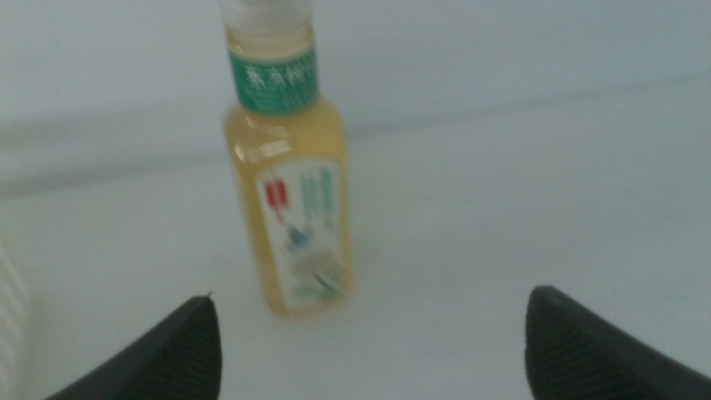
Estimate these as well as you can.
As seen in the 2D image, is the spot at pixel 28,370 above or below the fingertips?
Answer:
below
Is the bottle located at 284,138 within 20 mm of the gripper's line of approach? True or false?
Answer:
false
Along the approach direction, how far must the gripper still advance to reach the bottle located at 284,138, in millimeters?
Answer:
136 mm
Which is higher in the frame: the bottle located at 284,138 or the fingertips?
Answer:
the bottle located at 284,138
